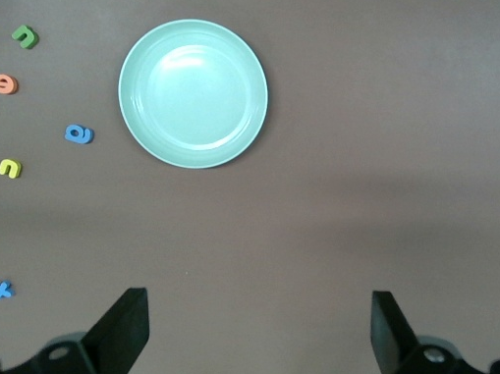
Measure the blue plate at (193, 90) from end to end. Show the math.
Actual size ~ 19.8 cm
Endpoints: (193, 20), (193, 167)
Apparent size = 167 - 20 = 147 px
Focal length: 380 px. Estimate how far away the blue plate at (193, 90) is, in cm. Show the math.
Depth = focal length * actual size / apparent size = 380 * 19.8 / 147 = 51.2 cm
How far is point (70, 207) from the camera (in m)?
0.553
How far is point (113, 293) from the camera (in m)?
0.584
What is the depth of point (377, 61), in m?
0.546
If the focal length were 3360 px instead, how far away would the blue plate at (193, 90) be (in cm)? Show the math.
Depth = focal length * actual size / apparent size = 3360 * 19.8 / 147 = 452.6 cm
